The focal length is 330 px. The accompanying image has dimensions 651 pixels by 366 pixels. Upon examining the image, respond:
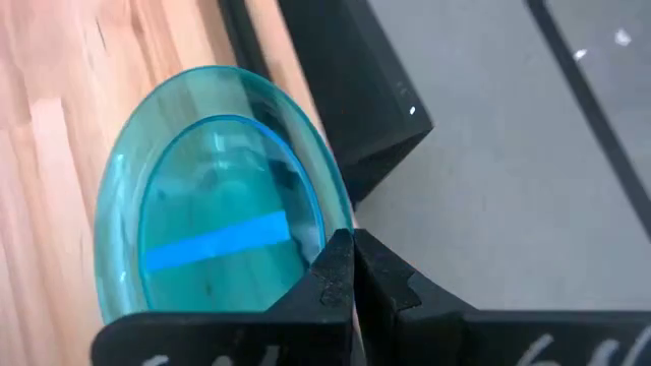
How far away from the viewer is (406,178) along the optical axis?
1.069m

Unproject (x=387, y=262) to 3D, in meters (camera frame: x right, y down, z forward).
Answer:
(0.015, 0.019, 0.080)

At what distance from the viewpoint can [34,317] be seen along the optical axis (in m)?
0.218

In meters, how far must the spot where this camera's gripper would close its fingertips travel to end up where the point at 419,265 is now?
0.980

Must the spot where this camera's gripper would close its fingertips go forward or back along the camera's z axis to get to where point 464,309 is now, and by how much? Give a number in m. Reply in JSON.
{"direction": "back", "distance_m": 0.053}

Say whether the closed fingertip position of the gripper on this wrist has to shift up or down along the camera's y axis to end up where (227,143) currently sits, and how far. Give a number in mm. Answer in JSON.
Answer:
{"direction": "up", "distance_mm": 37}

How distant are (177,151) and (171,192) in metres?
0.020

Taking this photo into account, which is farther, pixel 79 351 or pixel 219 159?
pixel 79 351

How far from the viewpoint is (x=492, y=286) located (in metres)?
1.012

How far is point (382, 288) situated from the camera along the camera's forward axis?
0.070 m

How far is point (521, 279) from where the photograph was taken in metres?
1.017

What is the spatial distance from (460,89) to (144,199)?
3.828 feet

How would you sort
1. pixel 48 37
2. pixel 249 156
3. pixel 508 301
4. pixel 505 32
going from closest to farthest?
pixel 249 156 < pixel 48 37 < pixel 508 301 < pixel 505 32

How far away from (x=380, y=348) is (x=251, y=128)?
104mm

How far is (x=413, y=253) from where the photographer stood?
1026 millimetres

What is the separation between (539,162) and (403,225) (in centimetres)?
51.0

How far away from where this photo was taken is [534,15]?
119.6 centimetres

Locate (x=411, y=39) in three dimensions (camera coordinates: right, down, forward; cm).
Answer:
(30.7, -51.7, 116.6)

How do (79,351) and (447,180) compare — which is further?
(447,180)

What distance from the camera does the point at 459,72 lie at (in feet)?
3.760

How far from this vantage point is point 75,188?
0.235 metres

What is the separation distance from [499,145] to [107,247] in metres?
1.173

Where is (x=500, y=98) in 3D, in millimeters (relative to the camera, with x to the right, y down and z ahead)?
(606, -300, 1131)

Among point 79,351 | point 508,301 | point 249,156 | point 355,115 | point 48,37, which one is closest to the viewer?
point 249,156

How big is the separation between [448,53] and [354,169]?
807mm

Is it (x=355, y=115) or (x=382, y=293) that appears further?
(x=355, y=115)

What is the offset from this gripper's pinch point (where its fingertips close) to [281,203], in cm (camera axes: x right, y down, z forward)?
(-2.9, -1.1, 3.2)
